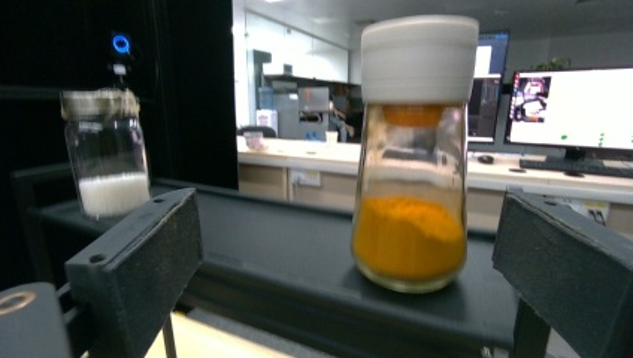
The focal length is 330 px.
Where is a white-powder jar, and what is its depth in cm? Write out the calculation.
Position in the image: (106, 152)
Endpoints: (97, 91), (116, 216)
Span in pixels = sqrt((116 - 97)^2 + (216 - 91)^2) = 126 px
Actual span: about 9.6 cm
Depth = focal length * actual span / span in pixels = 330 * 9.6 / 126 = 25.1 cm
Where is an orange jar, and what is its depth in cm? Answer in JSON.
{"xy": [412, 157], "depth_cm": 15.1}
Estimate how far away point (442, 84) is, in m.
0.14
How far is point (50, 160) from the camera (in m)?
1.03
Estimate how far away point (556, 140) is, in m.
1.38
